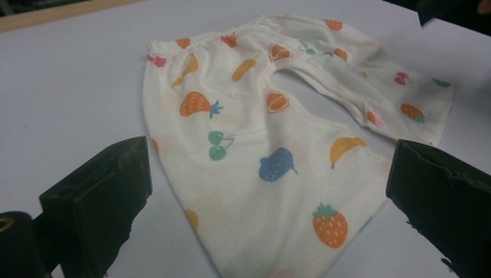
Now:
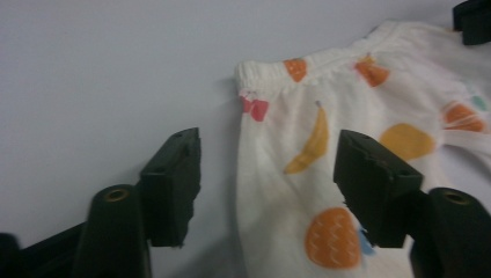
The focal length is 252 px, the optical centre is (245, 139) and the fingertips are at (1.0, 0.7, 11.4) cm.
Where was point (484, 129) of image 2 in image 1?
[290, 54]
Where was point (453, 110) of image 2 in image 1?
[273, 49]
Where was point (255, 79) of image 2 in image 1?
[157, 48]
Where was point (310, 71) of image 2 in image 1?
[192, 42]
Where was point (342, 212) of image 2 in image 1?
[197, 93]
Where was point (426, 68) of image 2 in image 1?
[266, 34]
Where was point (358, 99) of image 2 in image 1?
[220, 52]
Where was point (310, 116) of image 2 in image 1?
[190, 62]
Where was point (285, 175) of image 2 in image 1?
[173, 87]
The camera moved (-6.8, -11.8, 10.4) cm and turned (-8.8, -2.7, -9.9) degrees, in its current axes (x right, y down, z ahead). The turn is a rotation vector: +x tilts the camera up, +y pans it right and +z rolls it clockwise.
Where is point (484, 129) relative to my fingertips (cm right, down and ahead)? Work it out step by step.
Same point in image 1: (290, 54)
Lens distortion: small
Corrected for the turn = (290, 54) rotated by (8.8, 2.7, 9.9) degrees = (324, 18)
Parallax in x = 324 - 484 = -160 px
Pixels from centre = 324 - 245 = 79 px
Depth = (focal length * move right - pixels from centre * move ahead) / parallax = (252 * (-6.8) - 79 * 10.4) / (-160) = (-1713.6 - 821.6) / (-160) = -2535.2 / (-160) = 15.8 cm
Right of the camera = (x - centre x) * depth / focal length = (484 - 245) * 15.8 / 252 = 15.0 cm
Down from the camera = (y - centre y) * depth / focal length = (129 - 139) * 15.8 / 252 = -0.6 cm
From the fingertips = (right, down, depth) - fingertips = (15.0, -0.6, 15.8) - (1.0, 0.7, 11.4) = (14.0, -1.3, 4.4) cm
If I closed now, would that point be between the fingertips? no
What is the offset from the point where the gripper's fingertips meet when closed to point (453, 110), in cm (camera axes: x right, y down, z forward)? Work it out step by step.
Same point in image 1: (273, 49)
Lens distortion: small
Corrected for the turn = (273, 49) rotated by (8.8, 2.7, 9.9) degrees = (307, 10)
Parallax in x = 307 - 453 = -146 px
Pixels from centre = 307 - 245 = 62 px
Depth = (focal length * move right - pixels from centre * move ahead) / parallax = (252 * (-6.8) - 62 * 10.4) / (-146) = (-1713.6 - 644.8) / (-146) = -2358.4 / (-146) = 16.2 cm
Right of the camera = (x - centre x) * depth / focal length = (453 - 245) * 16.2 / 252 = 13.4 cm
Down from the camera = (y - centre y) * depth / focal length = (110 - 139) * 16.2 / 252 = -1.9 cm
From the fingertips = (right, down, depth) - fingertips = (13.4, -1.9, 16.2) - (1.0, 0.7, 11.4) = (12.4, -2.6, 4.8) cm
If I closed now, would that point be between the fingertips? no
